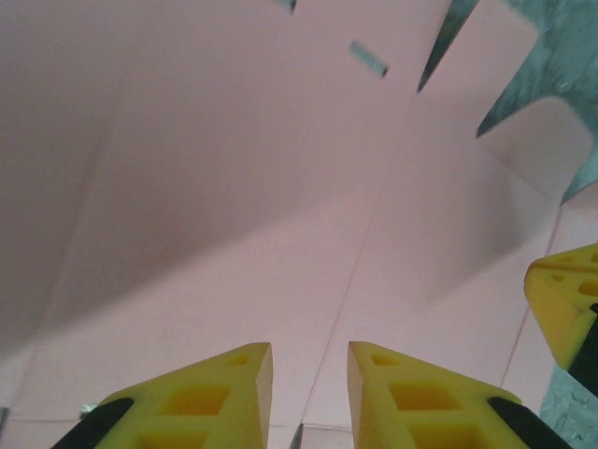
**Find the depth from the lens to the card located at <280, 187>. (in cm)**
13.4 centimeters.

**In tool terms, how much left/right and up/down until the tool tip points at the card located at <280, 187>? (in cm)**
Left 1.0 centimeters; up 2.6 centimeters.

